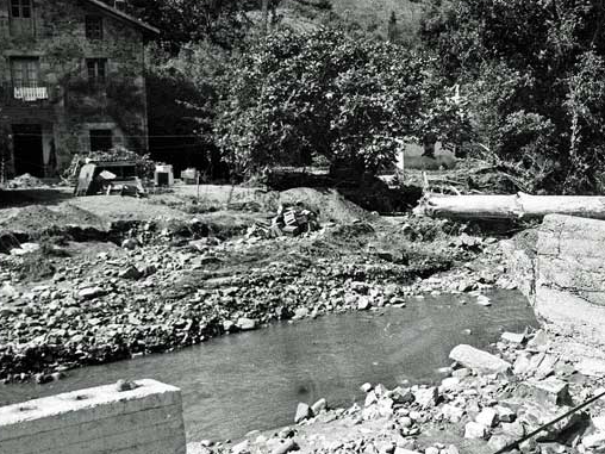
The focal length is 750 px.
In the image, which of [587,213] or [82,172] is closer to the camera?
[587,213]

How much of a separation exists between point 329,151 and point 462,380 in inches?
585

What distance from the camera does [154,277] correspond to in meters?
16.0

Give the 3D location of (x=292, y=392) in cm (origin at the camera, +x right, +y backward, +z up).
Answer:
(-13, -1083, -239)

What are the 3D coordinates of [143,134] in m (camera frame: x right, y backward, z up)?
(-5.62, -28.65, 3.31)

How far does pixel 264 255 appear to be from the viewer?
17.7 m

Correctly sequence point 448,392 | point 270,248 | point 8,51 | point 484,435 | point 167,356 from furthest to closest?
point 8,51 → point 270,248 → point 167,356 → point 448,392 → point 484,435

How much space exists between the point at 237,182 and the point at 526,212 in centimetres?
2112

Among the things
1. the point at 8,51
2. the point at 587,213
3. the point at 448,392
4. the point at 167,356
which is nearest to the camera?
the point at 587,213

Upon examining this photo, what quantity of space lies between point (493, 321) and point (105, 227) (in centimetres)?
981

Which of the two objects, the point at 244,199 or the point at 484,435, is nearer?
the point at 484,435

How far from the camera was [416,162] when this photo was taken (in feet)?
105

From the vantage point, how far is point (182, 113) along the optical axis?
30.2 m

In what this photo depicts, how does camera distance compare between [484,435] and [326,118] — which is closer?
[484,435]

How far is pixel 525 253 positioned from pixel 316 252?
41.8 feet

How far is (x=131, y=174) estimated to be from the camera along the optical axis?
991 inches

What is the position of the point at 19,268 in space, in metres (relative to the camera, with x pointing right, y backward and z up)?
(-5.67, -16.32, -0.89)

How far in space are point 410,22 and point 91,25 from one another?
130 ft

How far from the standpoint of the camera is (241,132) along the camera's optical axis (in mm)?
24446

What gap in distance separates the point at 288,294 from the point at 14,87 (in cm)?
1601

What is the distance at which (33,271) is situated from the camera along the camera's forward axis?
53.1 feet

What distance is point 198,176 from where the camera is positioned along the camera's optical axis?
2641 cm

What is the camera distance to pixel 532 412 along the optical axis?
751 cm
